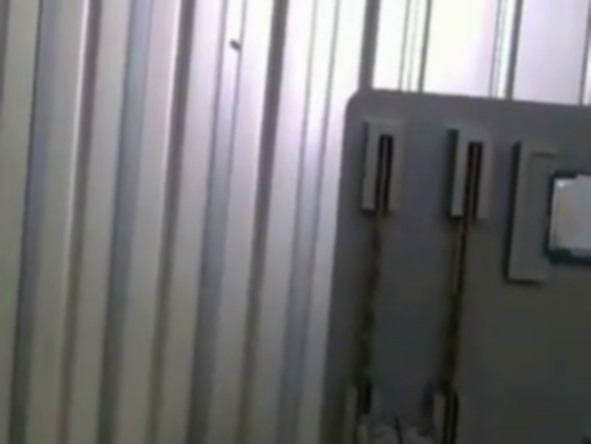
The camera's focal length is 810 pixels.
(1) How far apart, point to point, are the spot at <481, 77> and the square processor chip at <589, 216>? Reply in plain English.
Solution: 2.9 inches
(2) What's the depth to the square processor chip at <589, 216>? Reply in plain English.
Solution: Maybe 13.0 inches.
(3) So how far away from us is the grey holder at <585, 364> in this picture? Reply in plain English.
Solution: About 13.7 inches.
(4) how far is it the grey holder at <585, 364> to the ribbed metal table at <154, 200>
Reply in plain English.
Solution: It comes to 7.9 inches.
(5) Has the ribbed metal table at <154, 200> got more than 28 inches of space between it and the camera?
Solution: no
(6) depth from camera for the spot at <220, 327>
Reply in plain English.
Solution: I'd say 14.2 inches.
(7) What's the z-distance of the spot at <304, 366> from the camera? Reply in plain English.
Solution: Maybe 14.2 inches.
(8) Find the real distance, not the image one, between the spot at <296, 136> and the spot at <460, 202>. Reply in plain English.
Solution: My estimate is 3.1 inches.
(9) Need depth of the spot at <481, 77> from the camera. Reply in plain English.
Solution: Close to 13.6 inches.
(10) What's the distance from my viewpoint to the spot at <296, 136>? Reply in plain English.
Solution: It's about 13.8 inches away.
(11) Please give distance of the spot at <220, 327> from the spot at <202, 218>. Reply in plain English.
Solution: Approximately 1.9 inches.
